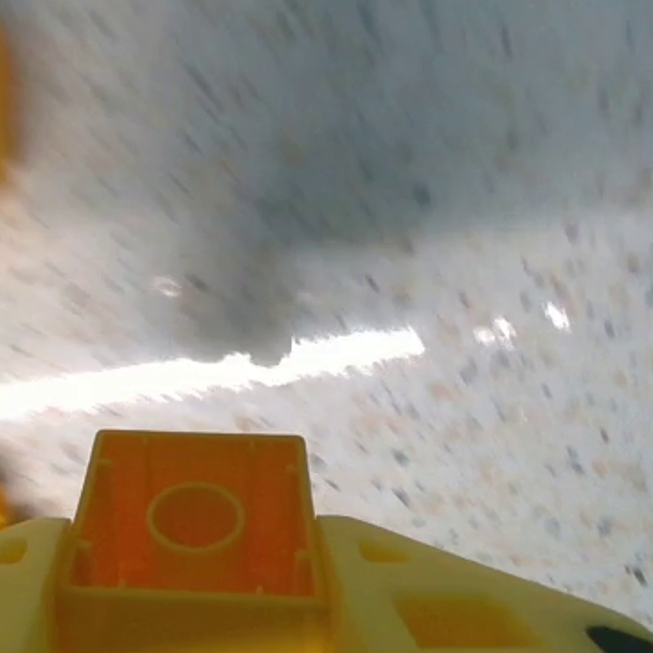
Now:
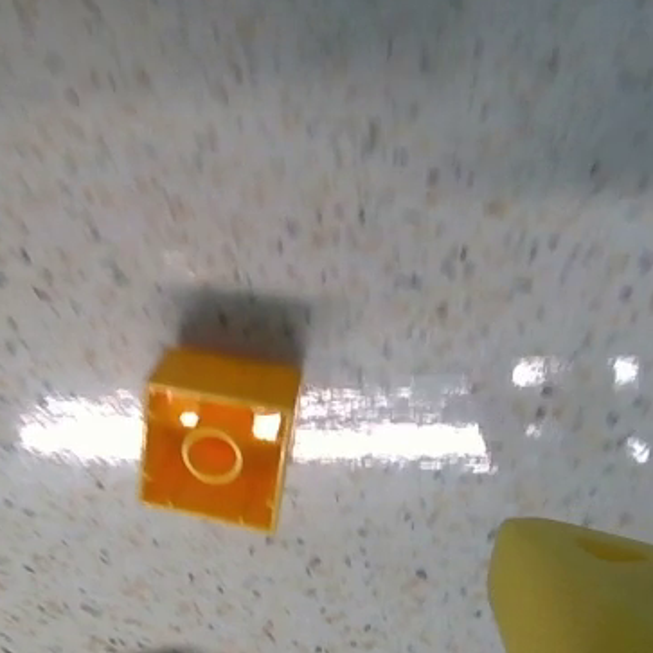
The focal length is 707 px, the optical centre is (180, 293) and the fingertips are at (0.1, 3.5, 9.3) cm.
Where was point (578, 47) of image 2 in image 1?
out of view
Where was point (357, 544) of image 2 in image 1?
[119, 264]
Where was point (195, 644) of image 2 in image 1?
out of view
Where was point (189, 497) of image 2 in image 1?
out of view
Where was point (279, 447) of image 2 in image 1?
out of view
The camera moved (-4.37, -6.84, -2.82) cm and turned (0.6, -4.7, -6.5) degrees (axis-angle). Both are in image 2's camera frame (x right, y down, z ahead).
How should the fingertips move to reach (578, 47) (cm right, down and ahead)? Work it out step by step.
In image 1: out of view, so can't triangulate
Estimated depth ≈ 12.8 cm
Right of the camera = (x - centre x) × depth / focal length = (578 - 180) × 12.8 / 707 = 7.2 cm
Down from the camera = (y - centre y) × depth / focal length = (47 - 293) × 12.8 / 707 = -4.5 cm
From the fingertips = (right, down, depth) - fingertips = (7.2, -4.5, 12.8) - (0.1, 3.5, 9.3) = (7.1, -8.0, 3.5) cm
Between the fingers? no
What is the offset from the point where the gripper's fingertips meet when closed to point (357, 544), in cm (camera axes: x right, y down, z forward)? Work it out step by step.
In image 1: (119, 264)
Lens distortion: small
Without the rotation = (119, 264) rotated by (-0.6, 4.7, 6.5) degrees = (180, 268)
Shift in y = 268 - 544 = -276 px
Pixels from centre = 268 - 293 = -25 px
Depth = (focal length × move down - pixels from centre × move ahead) / shift = (707 × (-6.84) - (-25) × (-2.82)) / (-276) = (-4835.88 - 70.5) / (-276) = -4906.38 / (-276) = 17.8 cm
Right of the camera = (x - centre x) × depth / focal length = (357 - 180) × 17.8 / 707 = 4.5 cm
Down from the camera = (y - centre y) × depth / focal length = (544 - 293) × 17.8 / 707 = 6.3 cm
From the fingertips = (right, down, depth) - fingertips = (4.5, 6.3, 17.8) - (0.1, 3.5, 9.3) = (4.4, 2.8, 8.5) cm
Between the fingers? no
